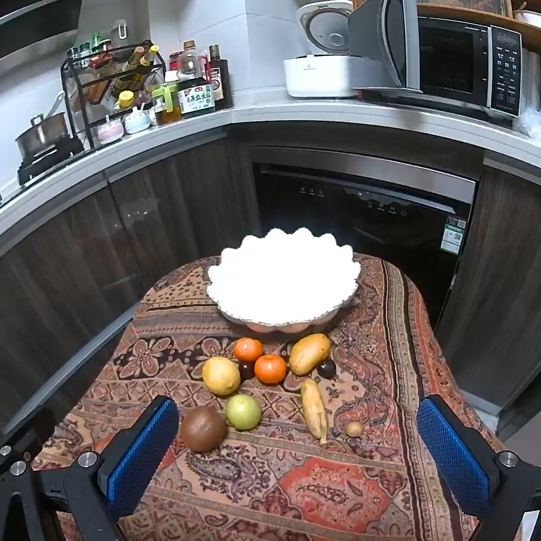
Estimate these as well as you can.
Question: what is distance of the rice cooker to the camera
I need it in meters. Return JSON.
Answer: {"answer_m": 0.641}

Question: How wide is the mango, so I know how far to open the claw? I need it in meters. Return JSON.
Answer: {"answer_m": 0.048}

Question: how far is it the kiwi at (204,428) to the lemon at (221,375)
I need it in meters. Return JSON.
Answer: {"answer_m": 0.084}

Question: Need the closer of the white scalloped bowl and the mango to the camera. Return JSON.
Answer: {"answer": "mango"}

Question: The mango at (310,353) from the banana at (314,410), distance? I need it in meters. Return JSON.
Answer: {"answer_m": 0.095}

